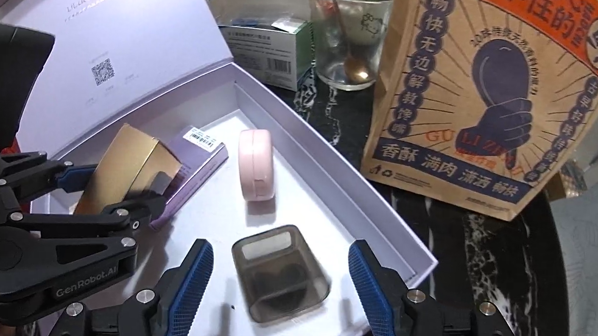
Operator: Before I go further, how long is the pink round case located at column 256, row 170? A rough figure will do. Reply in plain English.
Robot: The maximum extent of the pink round case located at column 256, row 170 is roughly 0.05 m.
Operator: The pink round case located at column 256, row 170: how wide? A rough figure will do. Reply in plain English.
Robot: To grasp the pink round case located at column 256, row 170, the gripper must open about 0.02 m.
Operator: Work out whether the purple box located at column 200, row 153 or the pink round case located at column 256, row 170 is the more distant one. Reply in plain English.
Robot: Between the purple box located at column 200, row 153 and the pink round case located at column 256, row 170, the object deeper in the scene is the purple box.
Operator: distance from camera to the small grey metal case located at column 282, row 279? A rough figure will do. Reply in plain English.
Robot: Seen from the camera, the small grey metal case located at column 282, row 279 lies at a depth of 0.13 m.
